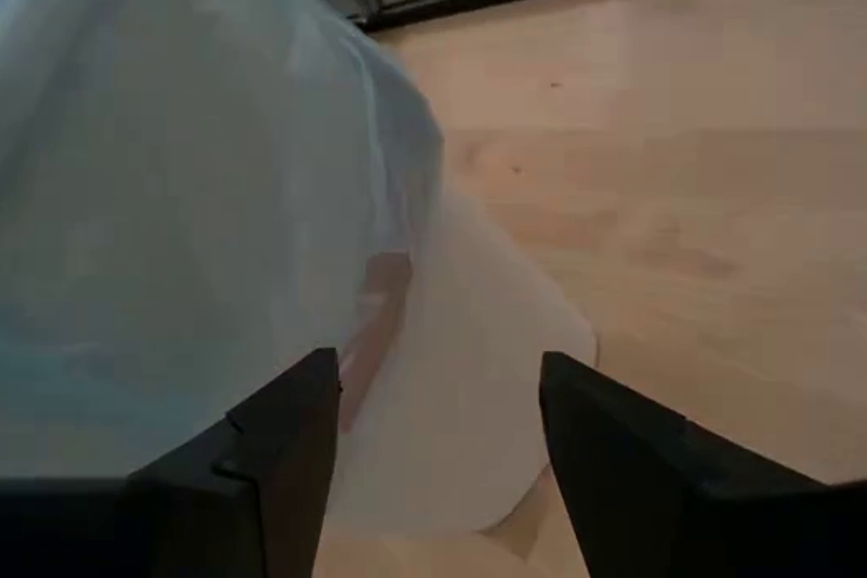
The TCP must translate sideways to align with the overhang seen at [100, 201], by 7.8 centimetres left.
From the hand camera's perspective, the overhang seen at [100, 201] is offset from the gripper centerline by 2.9 centimetres up.
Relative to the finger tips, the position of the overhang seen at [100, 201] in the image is higher.
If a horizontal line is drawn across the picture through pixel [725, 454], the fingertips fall above it.
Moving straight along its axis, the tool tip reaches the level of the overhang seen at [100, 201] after 3.0 centimetres.
